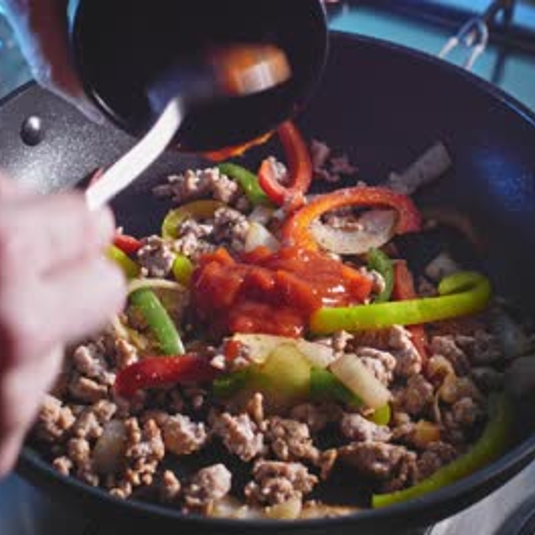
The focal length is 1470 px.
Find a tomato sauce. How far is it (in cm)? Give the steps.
Location: (272, 290)
Endpoints: (193, 294), (369, 282)
Span in the image = √((369 - 193)² + (294 - 282)²) = 176 px
True span ≈ 6.6 cm
Distance from the camera = focal length · true span / span in the image = 1470 · 6.6 / 176 = 55.1 cm
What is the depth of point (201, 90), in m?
0.510
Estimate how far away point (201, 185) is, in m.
0.605
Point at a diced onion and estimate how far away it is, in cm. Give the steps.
Location: (361, 238)
Endpoints: (317, 242), (396, 223)
Span in the image = √((396 - 317)² + (242 - 223)²) = 81 px
True span ≈ 3.2 cm
Distance from the camera = focal length · true span / span in the image = 1470 · 3.2 / 81 = 58.1 cm
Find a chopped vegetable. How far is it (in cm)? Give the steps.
Location: (408, 311)
Endpoints: (311, 327), (491, 290)
Span in the image = √((491 - 311)² + (327 - 290)²) = 184 px
True span ≈ 6.9 cm
Distance from the camera = focal length · true span / span in the image = 1470 · 6.9 / 184 = 55.1 cm
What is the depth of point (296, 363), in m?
0.528
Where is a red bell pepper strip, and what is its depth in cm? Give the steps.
Location: (349, 199)
Endpoints: (284, 223), (412, 201)
Span in the image = √((412 - 284)² + (223 - 201)²) = 130 px
True span ≈ 5.2 cm
Distance from the camera = focal length · true span / span in the image = 1470 · 5.2 / 130 = 58.8 cm
